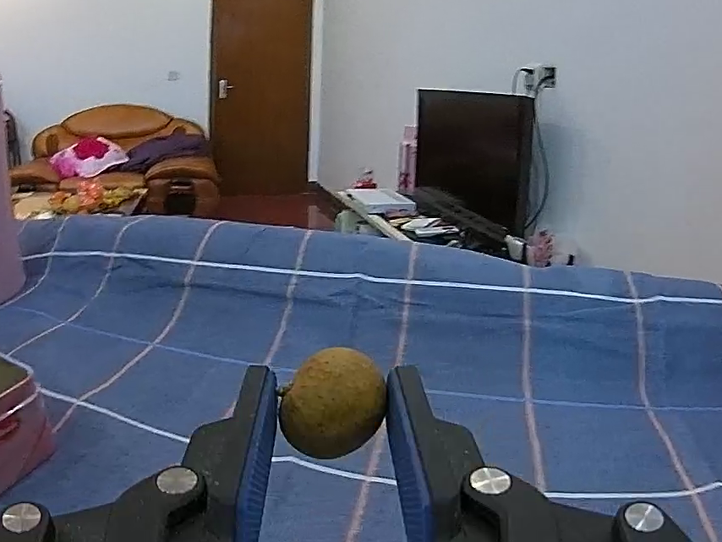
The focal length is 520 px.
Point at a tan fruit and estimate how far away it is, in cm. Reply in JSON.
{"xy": [334, 413], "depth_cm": 10.9}
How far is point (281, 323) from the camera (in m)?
0.382
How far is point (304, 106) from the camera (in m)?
4.405
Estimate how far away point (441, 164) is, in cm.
200.1
